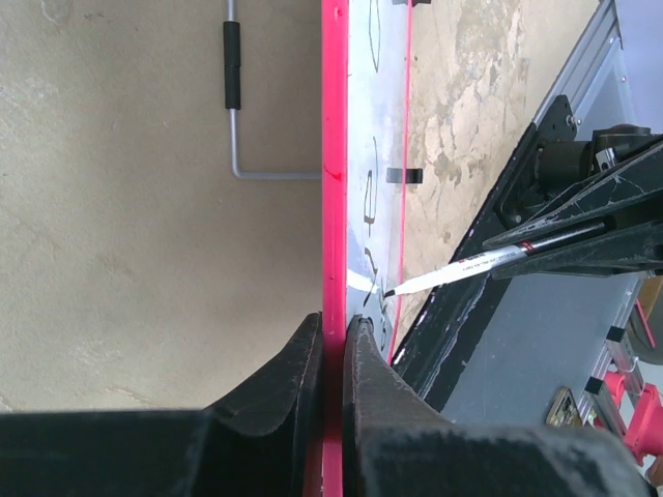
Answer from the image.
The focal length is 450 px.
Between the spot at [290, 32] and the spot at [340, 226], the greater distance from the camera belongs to the spot at [290, 32].
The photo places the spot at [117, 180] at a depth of 263 mm.
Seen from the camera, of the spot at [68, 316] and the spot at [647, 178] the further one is the spot at [68, 316].
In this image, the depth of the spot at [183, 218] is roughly 290 mm.
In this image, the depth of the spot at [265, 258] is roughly 331 mm.
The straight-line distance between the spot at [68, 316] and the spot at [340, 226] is 211 mm.
